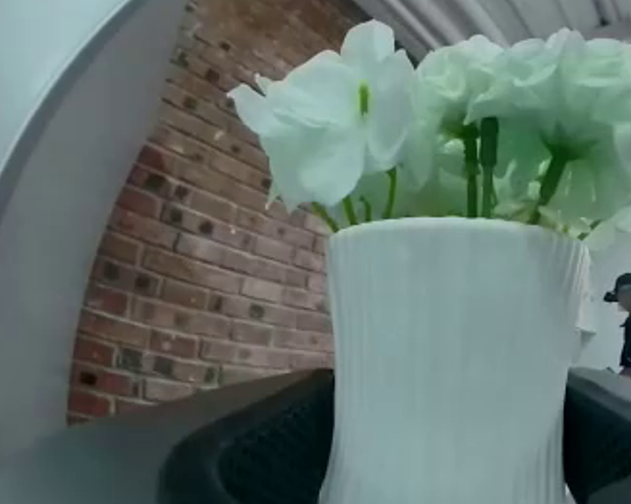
Q1. Range to the ribbed vase located at (445, 337)? [cm] No need to be exact.
A1. 5 cm.

Q2. Estimate depth: the surface at (376, 210). [cm] No need to be exact.
A2. 7 cm.

Q3. how far between the surface at (214, 114) and the ribbed vase located at (445, 337)
[cm] No need to be exact.
A3. 93 cm.

